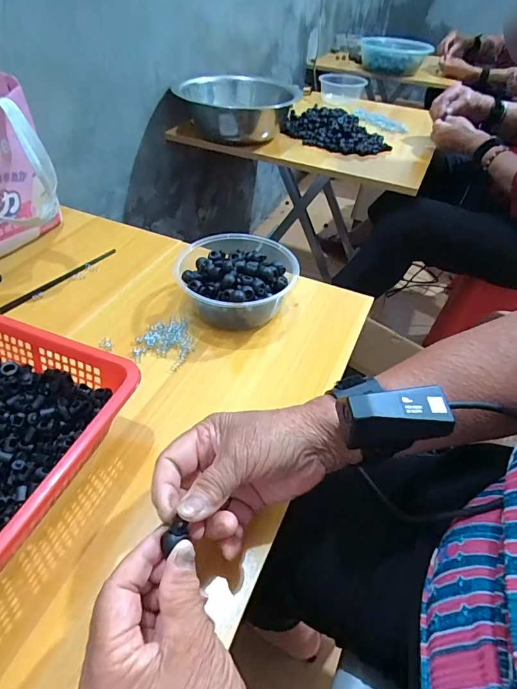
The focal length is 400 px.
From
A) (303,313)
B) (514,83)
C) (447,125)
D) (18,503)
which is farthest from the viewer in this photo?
(514,83)

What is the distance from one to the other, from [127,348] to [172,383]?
71 mm

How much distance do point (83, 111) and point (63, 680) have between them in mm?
809

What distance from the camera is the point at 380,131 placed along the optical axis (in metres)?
1.022

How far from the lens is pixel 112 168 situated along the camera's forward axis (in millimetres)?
821

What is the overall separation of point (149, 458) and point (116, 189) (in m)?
0.679

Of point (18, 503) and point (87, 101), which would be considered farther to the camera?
point (87, 101)

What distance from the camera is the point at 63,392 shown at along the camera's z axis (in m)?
0.356

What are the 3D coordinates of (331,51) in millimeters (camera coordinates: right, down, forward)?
(286, -1153, 1587)

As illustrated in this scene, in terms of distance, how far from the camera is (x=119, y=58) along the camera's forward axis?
0.734m

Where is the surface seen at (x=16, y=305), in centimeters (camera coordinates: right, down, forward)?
(-29.3, -4.8, 48.9)

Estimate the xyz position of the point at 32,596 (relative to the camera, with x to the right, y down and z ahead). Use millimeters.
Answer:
(-156, 174, 278)

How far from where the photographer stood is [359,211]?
145.0 centimetres

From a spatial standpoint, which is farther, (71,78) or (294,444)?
(71,78)

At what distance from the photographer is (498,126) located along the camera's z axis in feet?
3.525

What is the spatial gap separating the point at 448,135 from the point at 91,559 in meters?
1.024

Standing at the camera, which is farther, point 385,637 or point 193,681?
point 385,637

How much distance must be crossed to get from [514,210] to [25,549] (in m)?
0.985

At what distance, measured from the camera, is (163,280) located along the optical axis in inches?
21.27

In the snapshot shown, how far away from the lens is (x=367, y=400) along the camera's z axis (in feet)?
0.818

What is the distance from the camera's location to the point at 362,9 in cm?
164.4

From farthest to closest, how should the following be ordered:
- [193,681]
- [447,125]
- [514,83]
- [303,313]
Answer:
1. [514,83]
2. [447,125]
3. [303,313]
4. [193,681]

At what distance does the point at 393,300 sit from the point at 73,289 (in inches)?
40.95
